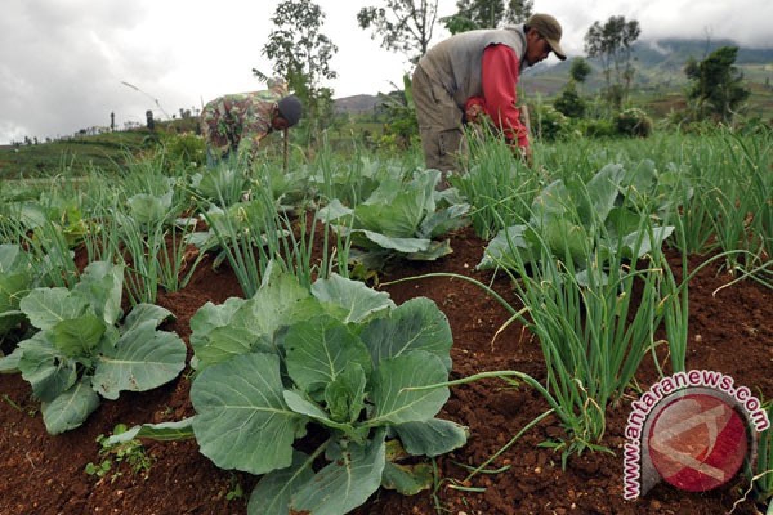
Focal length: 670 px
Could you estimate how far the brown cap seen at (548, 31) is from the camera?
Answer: 338.6 cm
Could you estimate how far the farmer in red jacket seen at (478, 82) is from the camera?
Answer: 332.5 cm
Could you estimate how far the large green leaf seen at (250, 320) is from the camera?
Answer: 140.8 cm
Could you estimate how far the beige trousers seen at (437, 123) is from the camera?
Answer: 348.0 cm
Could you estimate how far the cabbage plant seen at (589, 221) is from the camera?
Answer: 180.3 cm
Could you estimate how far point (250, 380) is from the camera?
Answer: 133.4 cm
